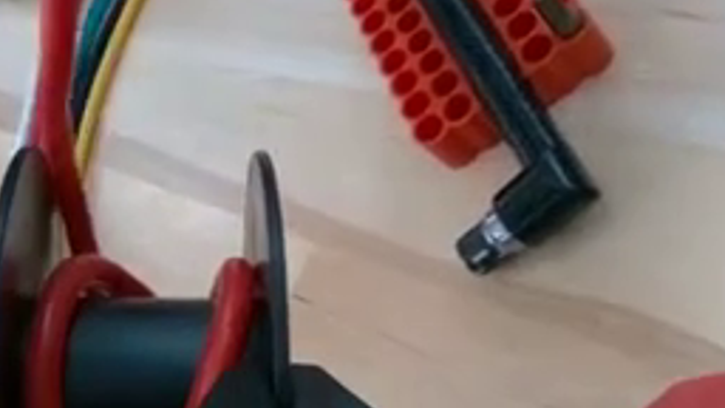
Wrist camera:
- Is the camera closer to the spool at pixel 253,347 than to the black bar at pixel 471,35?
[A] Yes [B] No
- A
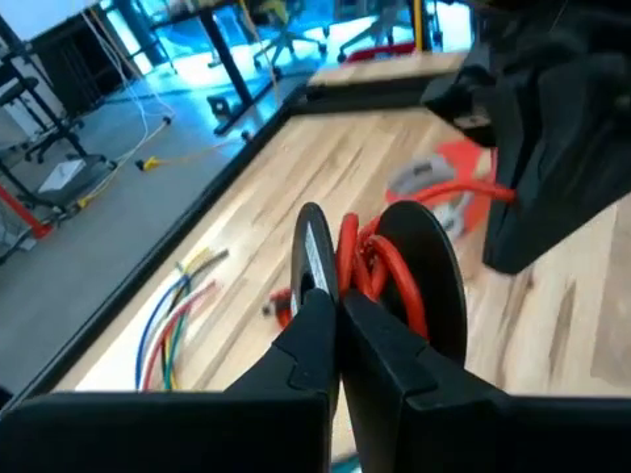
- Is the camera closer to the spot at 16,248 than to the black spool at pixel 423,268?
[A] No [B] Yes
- A
